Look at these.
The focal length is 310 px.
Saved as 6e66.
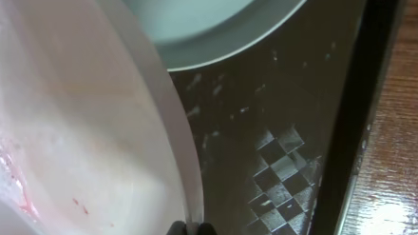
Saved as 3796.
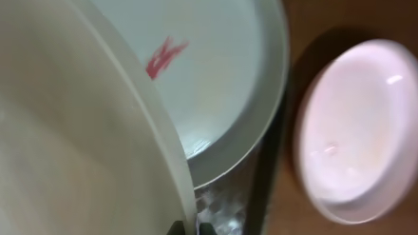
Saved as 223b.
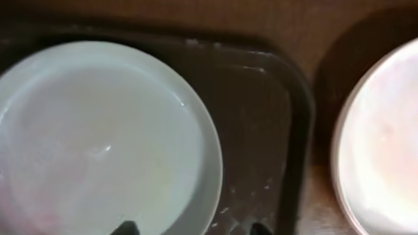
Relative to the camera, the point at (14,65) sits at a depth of 23 centimetres.
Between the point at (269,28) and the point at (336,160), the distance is 12 centimetres.
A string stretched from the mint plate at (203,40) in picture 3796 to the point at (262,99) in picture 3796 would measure 8 centimetres.
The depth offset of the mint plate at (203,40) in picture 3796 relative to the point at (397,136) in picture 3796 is -13 centimetres.
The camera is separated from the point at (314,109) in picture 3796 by 31 centimetres.
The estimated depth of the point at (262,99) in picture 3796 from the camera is 28 centimetres.
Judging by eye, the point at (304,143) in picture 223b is 26 centimetres from the camera.
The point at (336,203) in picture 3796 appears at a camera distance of 34 centimetres.
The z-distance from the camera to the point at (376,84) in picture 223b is 26 centimetres.
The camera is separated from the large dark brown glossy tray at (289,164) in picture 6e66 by 19 centimetres.
